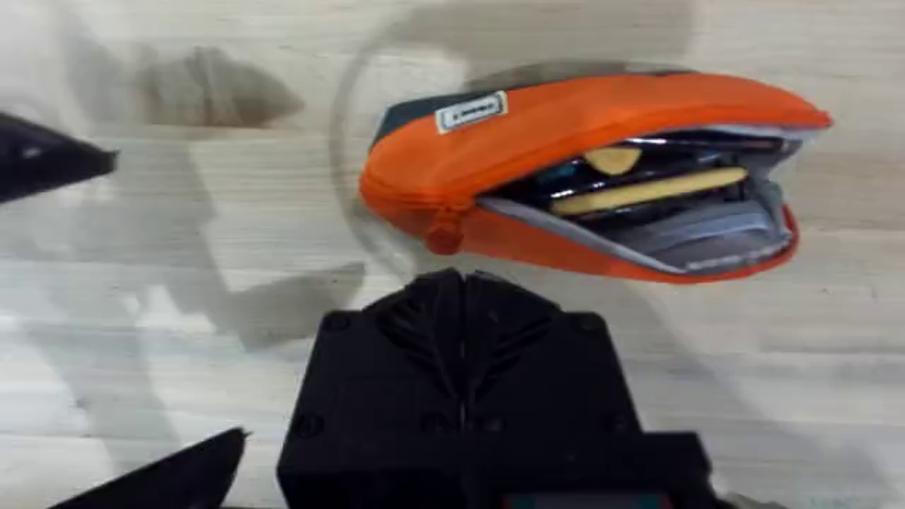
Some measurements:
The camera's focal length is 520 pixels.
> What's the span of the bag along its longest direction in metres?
~0.219 m
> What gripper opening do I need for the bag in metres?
~0.094 m
